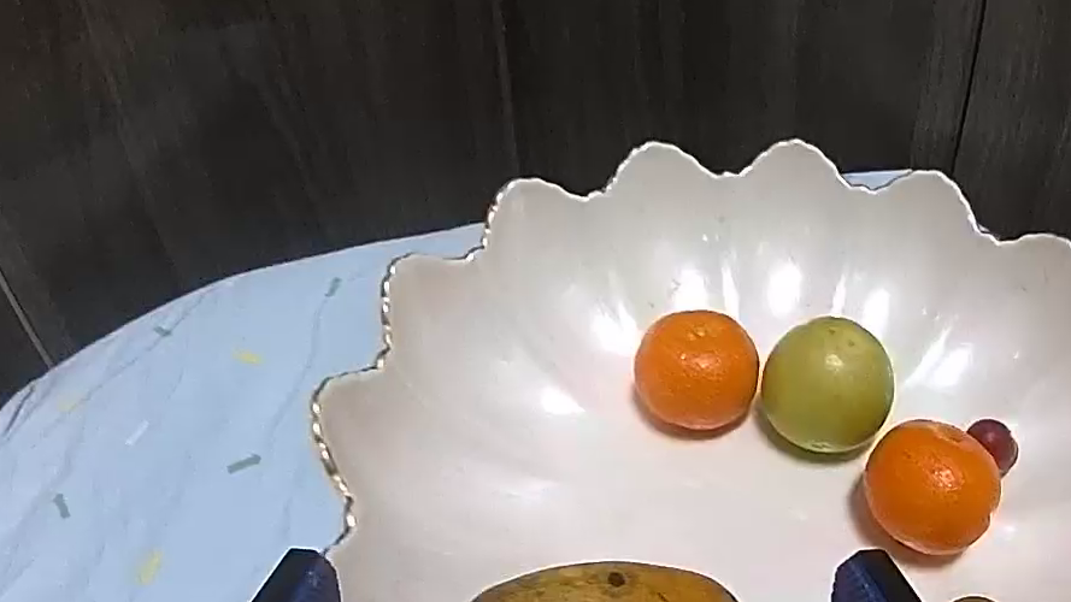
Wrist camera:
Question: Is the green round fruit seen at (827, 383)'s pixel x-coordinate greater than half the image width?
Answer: yes

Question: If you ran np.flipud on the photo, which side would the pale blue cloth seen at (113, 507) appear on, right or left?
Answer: left

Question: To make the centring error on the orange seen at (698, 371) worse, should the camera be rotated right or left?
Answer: left

